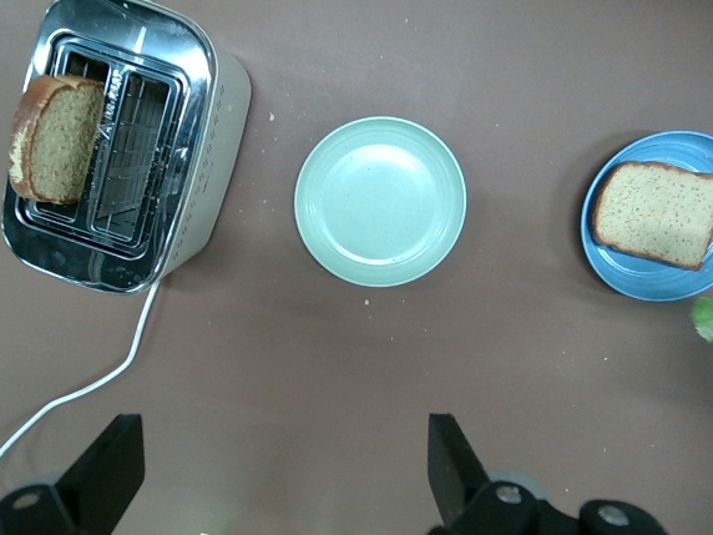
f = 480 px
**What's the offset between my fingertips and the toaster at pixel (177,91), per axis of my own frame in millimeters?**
105 millimeters to the left, 163 millimeters up, 243 millimeters forward

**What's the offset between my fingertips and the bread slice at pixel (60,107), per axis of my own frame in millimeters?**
190 millimeters to the left, 147 millimeters up, 222 millimeters forward

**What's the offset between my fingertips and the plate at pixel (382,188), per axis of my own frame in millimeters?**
85 millimeters to the right, 87 millimeters up, 421 millimeters forward

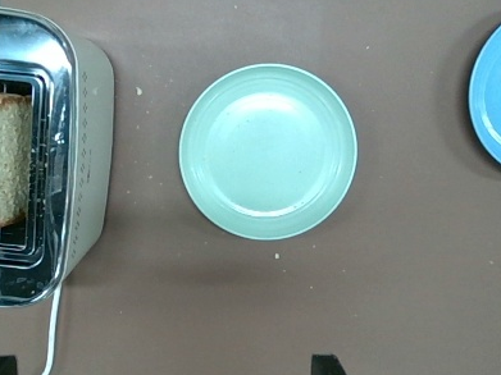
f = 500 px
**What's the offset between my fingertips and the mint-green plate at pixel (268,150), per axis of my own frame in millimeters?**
91 millimeters to the right, 58 millimeters up, 415 millimeters forward

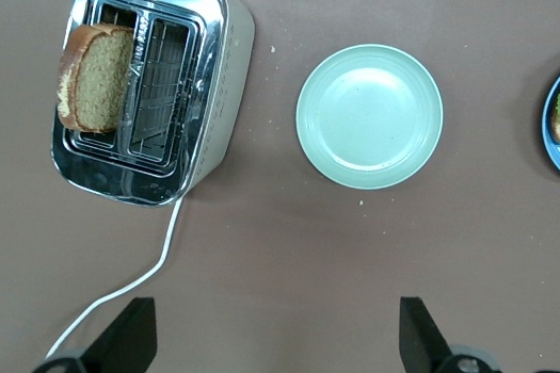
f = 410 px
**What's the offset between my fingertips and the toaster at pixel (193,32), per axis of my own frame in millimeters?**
97 millimeters to the left, 153 millimeters up, 244 millimeters forward

